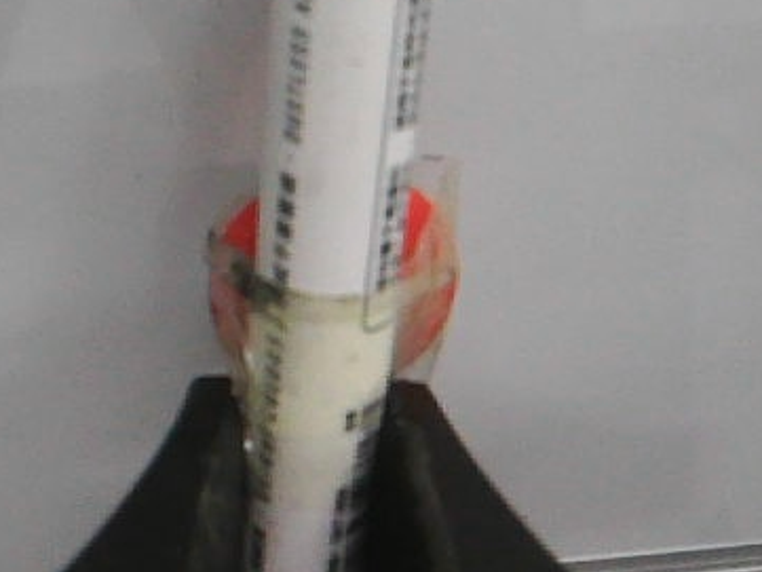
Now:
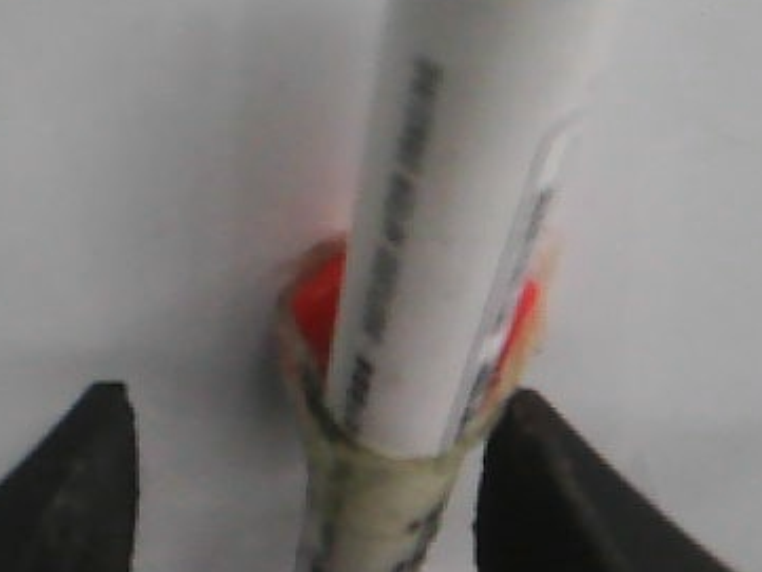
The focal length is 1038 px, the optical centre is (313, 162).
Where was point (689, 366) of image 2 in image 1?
[627, 289]
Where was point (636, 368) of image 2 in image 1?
[580, 293]
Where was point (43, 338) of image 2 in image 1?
[65, 283]
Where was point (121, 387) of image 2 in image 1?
on the gripper
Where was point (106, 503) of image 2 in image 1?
on the gripper
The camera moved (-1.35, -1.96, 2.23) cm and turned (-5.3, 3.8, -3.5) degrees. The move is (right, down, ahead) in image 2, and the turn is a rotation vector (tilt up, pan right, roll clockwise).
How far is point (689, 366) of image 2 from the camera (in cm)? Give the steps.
In image 1: (627, 289)
Lens distortion: small
Without the rotation = (627, 289) rotated by (5.3, -3.8, 3.5) degrees = (546, 207)
Parallax in y = 207 - 366 = -159 px
Pixels from centre = 207 - 162 = 45 px
Depth = (focal length * move down - pixels from centre * move ahead) / parallax = (1038 * (-1.96) - 45 * 2.23) / (-159) = (-2034.48 - 100.35) / (-159) = -2134.83 / (-159) = 13.4 cm
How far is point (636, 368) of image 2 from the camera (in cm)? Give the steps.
In image 1: (580, 293)
Lens distortion: small
Without the rotation = (580, 293) rotated by (5.3, -3.8, 3.5) degrees = (501, 209)
Parallax in y = 209 - 368 = -159 px
Pixels from centre = 209 - 162 = 47 px
Depth = (focal length * move down - pixels from centre * move ahead) / parallax = (1038 * (-1.96) - 47 * 2.23) / (-159) = (-2034.48 - 104.81) / (-159) = -2139.29 / (-159) = 13.5 cm
